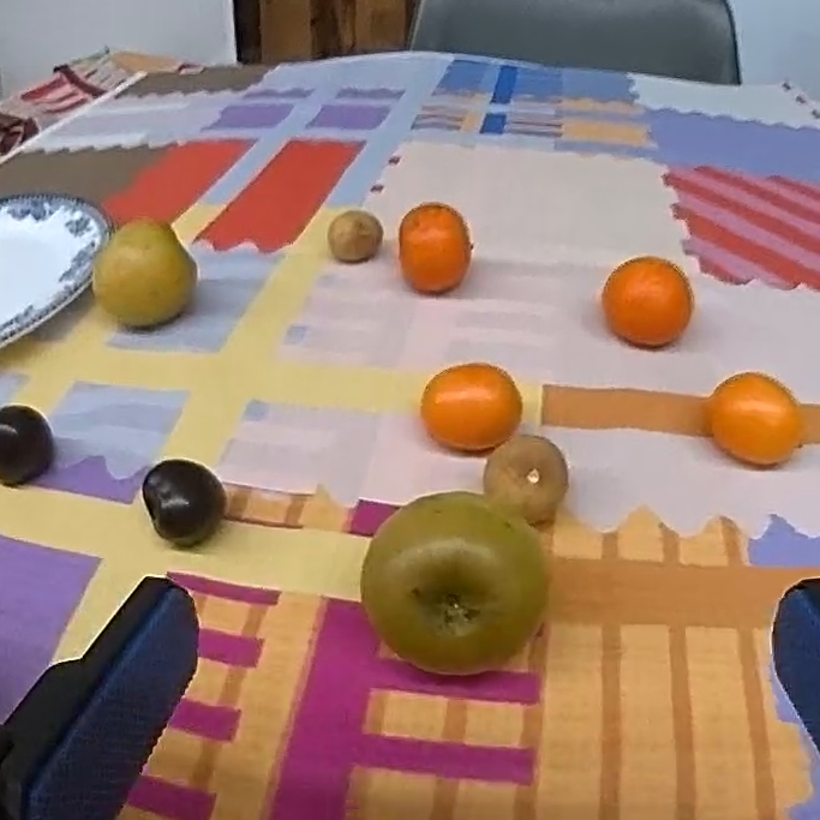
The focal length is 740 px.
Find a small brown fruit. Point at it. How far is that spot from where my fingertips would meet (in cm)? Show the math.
Where the fingertips would meet: pixel (492, 573), depth ≈ 12.9 cm
Small brown fruit: pixel (524, 476), depth ≈ 22.4 cm
Forward = object depth - fingertip depth = 22.4 - 12.9 = 9.5 cm
Right of the fingertips ≈ 1.0 cm
Down from the fingertips ≈ -0.4 cm
Distance = sqrt(forward^2 + right^2 + down^2) = sqrt(9.5^2 + 1.0^2 + (-0.4)^2) = 9.6 cm
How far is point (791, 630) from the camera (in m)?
0.10
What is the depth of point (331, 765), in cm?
16.6
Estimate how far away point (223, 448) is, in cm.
25.8
